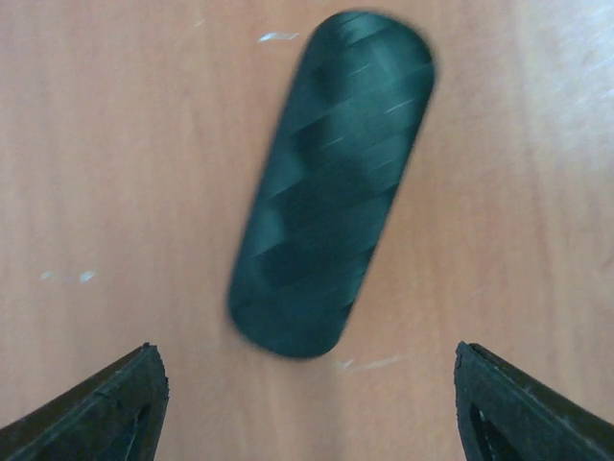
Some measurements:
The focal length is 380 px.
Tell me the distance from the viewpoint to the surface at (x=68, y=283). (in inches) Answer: About 9.6 inches.
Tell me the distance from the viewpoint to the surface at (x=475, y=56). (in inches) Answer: About 6.7 inches.
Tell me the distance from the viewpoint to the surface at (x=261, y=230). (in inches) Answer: About 6.4 inches.
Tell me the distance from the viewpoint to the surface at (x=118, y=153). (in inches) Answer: About 8.9 inches.
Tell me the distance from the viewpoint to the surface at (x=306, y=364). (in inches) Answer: About 8.0 inches.
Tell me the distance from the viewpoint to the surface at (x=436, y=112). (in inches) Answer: About 7.0 inches.
